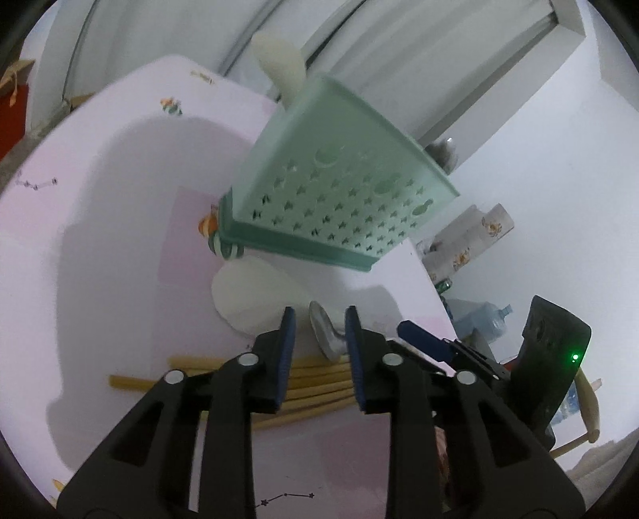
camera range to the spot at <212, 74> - 38.5 cm
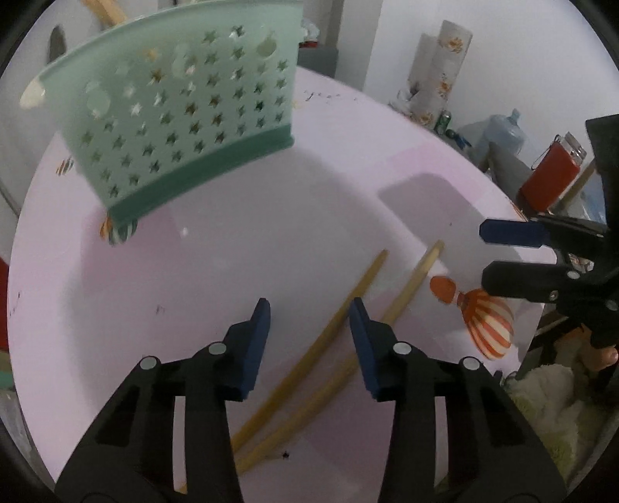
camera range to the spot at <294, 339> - 11.5 cm
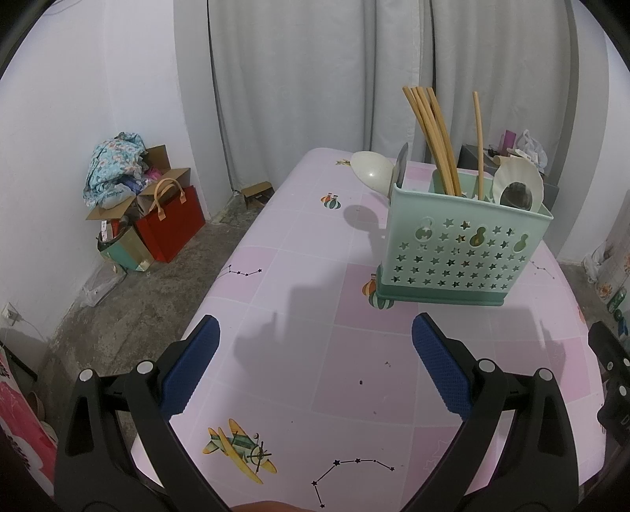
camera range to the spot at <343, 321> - 25.3 cm
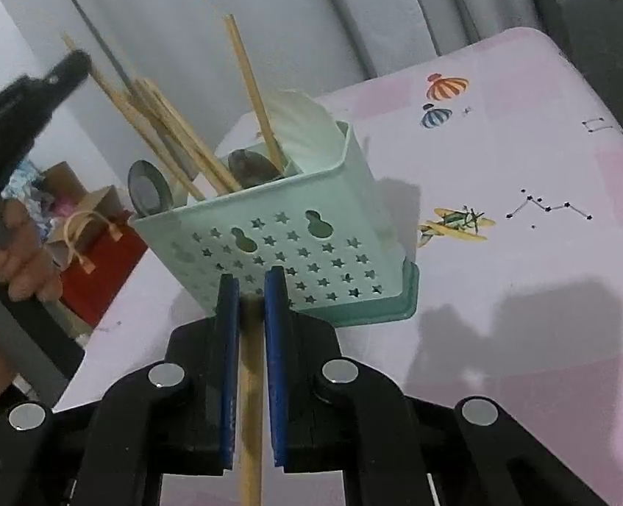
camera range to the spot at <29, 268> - 21.0 cm
